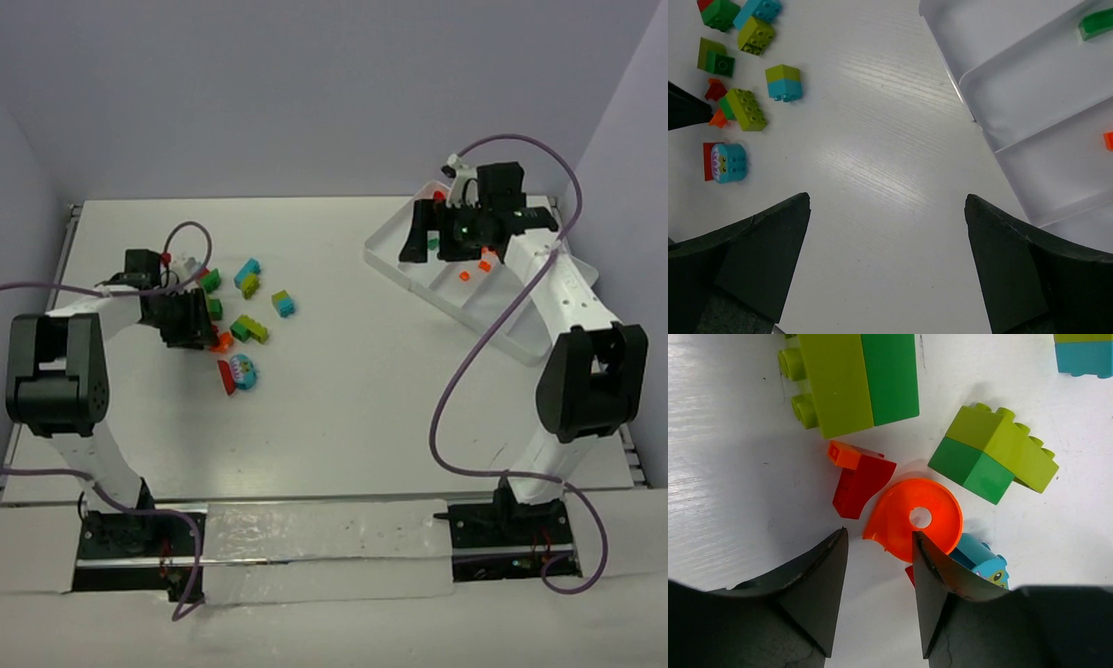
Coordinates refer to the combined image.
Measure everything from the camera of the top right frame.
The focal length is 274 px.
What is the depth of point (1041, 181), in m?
0.27
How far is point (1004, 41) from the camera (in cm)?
27.7
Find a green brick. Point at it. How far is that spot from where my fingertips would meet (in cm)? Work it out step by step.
Where the fingertips would meet: pixel (886, 199), depth: about 14.9 cm
Green brick: pixel (1093, 23), depth: about 23.5 cm
Forward = object depth - fingertip depth = 23.5 - 14.9 = 8.6 cm
Right of the fingertips: about 17.8 cm
Down from the fingertips: about -14.2 cm
Total distance = sqrt(forward^2 + right^2 + down^2) = sqrt(8.6^2 + 17.8^2 + (-14.2)^2) = 24.3 cm
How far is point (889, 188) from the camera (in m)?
0.35
